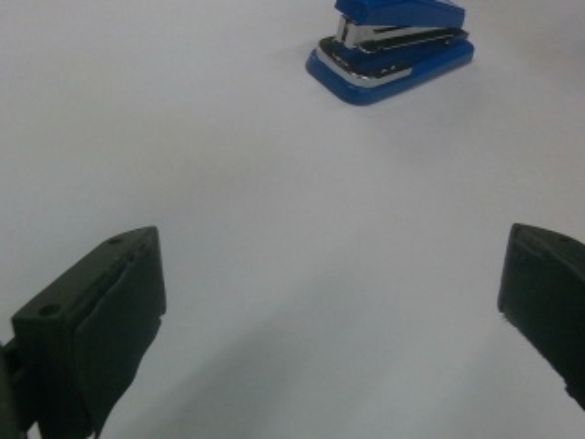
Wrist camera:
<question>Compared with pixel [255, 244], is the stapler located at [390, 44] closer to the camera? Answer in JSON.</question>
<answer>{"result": false}</answer>
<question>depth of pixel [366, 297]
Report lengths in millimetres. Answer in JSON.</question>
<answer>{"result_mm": 166}</answer>
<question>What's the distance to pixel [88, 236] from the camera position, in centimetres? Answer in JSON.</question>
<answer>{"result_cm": 16.5}</answer>
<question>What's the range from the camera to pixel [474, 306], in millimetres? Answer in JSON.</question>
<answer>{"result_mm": 170}</answer>
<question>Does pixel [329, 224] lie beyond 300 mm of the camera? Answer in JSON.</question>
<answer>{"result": false}</answer>
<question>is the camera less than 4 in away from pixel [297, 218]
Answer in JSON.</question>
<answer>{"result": false}</answer>
